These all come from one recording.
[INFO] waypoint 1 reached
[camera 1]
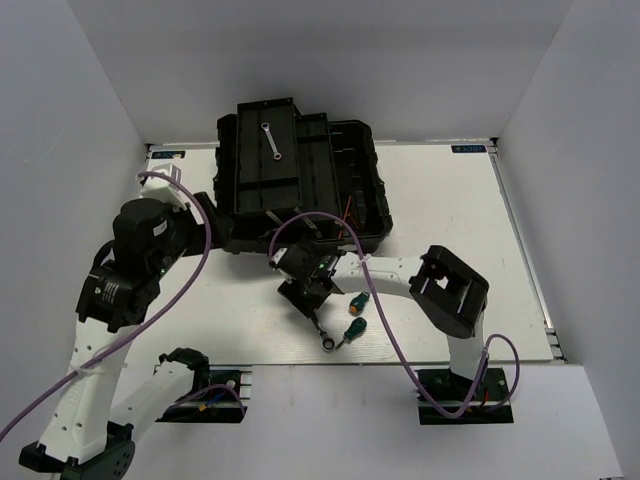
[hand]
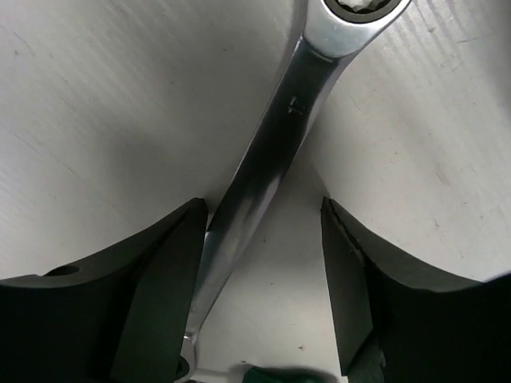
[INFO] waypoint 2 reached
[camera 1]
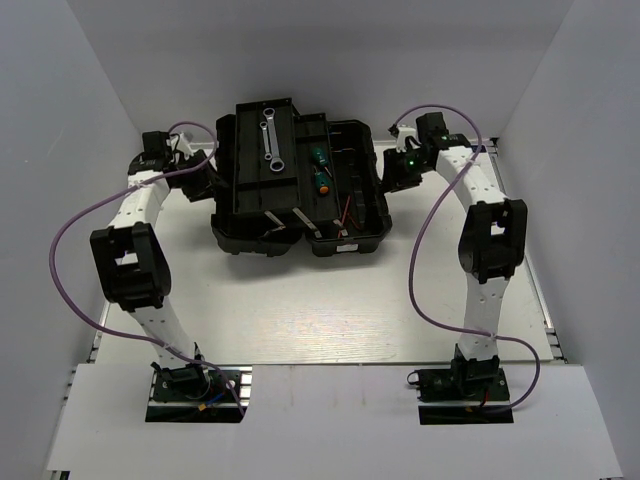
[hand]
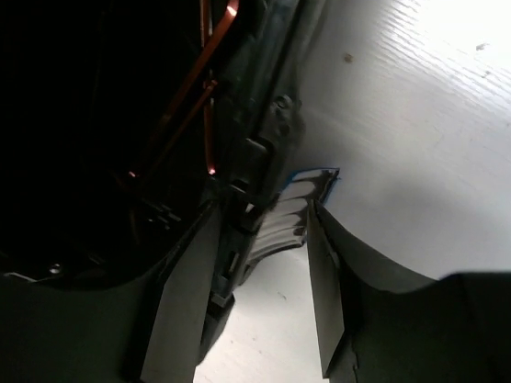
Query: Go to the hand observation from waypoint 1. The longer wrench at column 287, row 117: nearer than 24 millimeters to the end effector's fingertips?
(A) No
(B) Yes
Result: A
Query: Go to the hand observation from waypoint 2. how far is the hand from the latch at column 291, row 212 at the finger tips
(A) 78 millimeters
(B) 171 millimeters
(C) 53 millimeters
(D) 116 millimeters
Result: A
